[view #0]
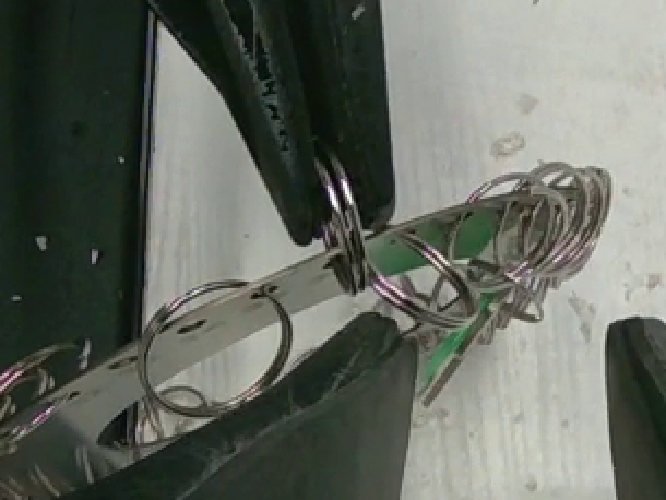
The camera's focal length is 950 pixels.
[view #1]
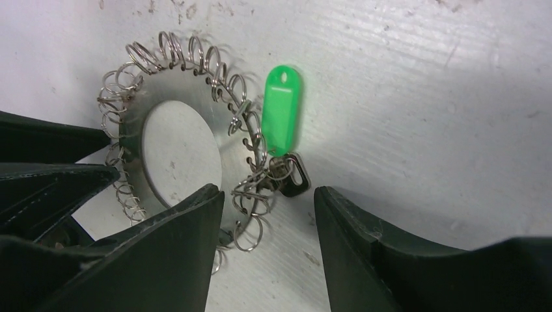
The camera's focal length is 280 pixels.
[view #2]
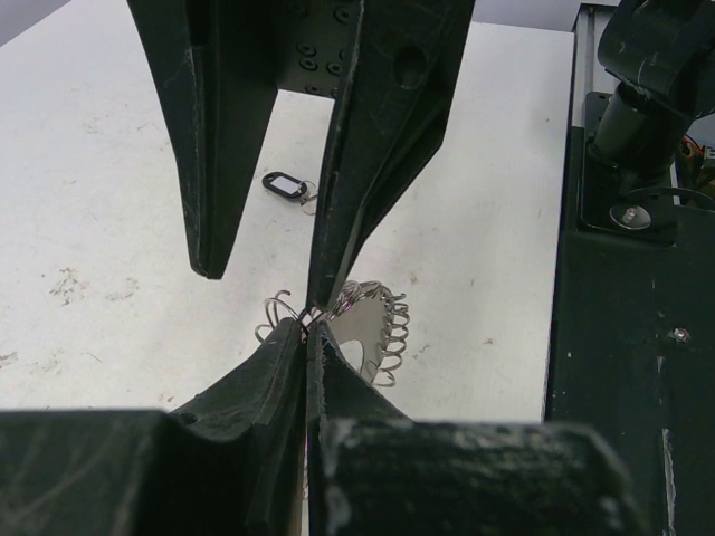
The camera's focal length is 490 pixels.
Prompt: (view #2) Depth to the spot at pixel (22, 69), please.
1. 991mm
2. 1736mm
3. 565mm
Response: 3.

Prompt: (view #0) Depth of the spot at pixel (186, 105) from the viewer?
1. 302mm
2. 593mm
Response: 1.

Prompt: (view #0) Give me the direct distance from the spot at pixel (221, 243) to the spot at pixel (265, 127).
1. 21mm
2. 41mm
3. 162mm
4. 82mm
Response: 3.

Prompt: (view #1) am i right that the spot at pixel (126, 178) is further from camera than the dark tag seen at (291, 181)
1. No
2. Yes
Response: 2.

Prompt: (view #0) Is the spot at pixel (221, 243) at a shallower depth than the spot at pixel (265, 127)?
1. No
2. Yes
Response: 1.

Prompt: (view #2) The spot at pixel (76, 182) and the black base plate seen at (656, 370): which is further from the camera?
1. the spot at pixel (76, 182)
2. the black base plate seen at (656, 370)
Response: 1.

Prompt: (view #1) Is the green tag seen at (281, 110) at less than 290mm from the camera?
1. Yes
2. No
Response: 1.

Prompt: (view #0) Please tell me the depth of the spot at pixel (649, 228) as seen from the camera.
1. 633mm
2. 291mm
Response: 2.

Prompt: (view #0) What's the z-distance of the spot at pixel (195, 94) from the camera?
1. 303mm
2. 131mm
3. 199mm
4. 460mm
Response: 1.

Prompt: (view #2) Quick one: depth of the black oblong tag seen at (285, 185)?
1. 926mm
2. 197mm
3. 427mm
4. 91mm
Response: 3.

